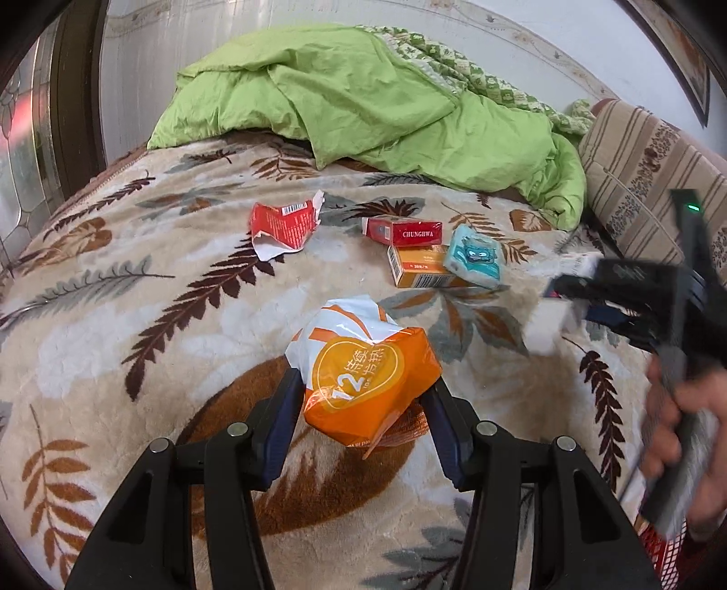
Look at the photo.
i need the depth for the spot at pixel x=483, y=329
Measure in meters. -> Around 0.241 meters.
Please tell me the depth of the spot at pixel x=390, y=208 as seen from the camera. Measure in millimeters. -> Around 375 millimeters.
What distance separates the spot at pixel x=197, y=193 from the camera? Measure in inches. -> Around 12.8 inches.
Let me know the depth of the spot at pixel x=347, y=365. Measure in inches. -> Around 3.8 inches.
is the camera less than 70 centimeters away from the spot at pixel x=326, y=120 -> Yes.
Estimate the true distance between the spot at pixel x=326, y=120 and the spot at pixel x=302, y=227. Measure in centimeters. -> Around 27.1 centimeters.
